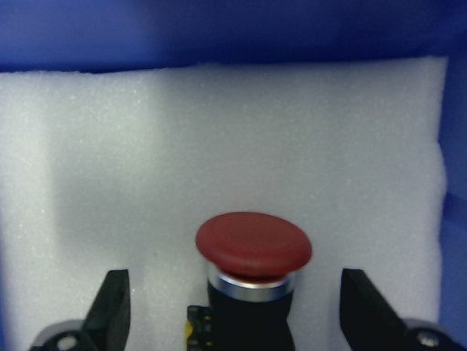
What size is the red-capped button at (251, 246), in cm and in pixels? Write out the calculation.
Real size ~ 3.7 cm
Edge pixels: (197, 246), (311, 246)
Apparent size = 311 - 197 = 114 px
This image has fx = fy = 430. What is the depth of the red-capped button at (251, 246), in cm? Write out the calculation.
Distance = focal length * real size / apparent size = 430 * 3.7 / 114 = 14.0 cm
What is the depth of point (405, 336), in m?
0.108
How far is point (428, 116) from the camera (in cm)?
15.8
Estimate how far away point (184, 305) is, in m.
0.166
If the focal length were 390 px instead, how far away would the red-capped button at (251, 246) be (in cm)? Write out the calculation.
Distance = focal length * real size / apparent size = 390 * 3.7 / 114 = 12.7 cm
